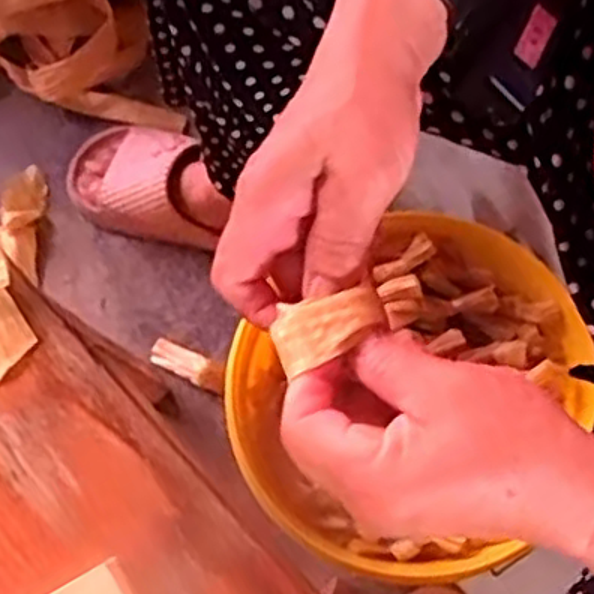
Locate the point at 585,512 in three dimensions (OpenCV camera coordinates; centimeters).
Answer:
(9.8, 7.3, 29.4)

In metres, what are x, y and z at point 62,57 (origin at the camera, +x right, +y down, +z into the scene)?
(-0.233, -0.238, 0.892)

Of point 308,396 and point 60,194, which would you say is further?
point 60,194

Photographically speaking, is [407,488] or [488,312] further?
[488,312]

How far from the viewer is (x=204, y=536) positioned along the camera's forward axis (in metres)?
0.400

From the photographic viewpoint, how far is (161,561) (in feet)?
1.315

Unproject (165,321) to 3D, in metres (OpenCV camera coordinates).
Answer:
(-0.125, 0.024, 0.844)

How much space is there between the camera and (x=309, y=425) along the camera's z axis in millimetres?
318

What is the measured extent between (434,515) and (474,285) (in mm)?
372

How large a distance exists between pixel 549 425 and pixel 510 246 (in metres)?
0.347

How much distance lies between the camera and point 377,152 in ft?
1.083

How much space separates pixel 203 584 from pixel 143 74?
24.89 inches

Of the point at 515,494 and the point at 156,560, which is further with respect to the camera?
the point at 156,560

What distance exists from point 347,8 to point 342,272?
10.4 cm

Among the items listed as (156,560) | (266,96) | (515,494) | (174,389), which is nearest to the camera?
(515,494)

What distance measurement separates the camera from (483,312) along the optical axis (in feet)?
2.085

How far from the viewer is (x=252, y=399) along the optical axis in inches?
24.80

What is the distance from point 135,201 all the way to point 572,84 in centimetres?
45.9

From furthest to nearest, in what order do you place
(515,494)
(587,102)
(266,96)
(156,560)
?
(266,96)
(587,102)
(156,560)
(515,494)

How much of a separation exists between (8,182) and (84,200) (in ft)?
0.283

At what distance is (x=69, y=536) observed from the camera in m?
0.405

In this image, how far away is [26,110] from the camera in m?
0.898

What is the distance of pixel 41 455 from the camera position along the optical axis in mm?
414
